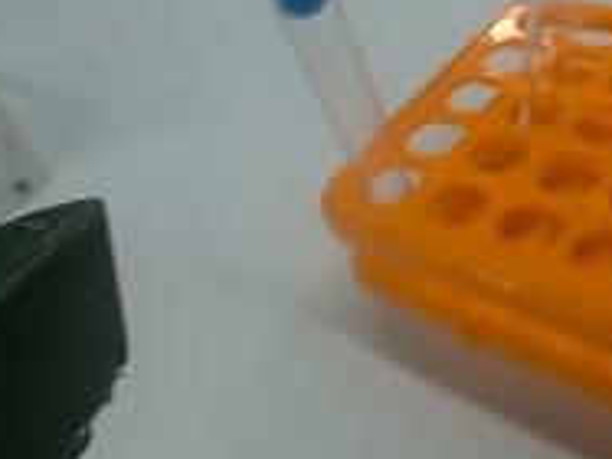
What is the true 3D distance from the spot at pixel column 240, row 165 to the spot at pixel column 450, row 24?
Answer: 5.1in
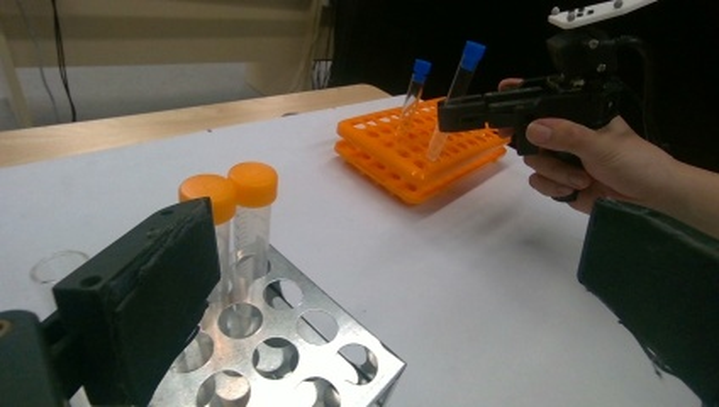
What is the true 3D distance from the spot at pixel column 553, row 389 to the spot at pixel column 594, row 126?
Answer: 7.7in
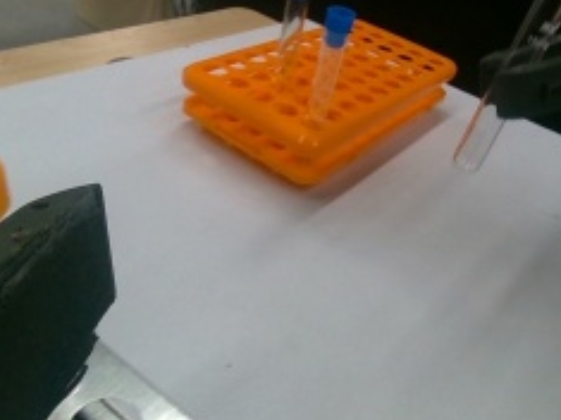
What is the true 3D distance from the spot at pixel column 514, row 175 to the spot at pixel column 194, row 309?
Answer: 11.8in
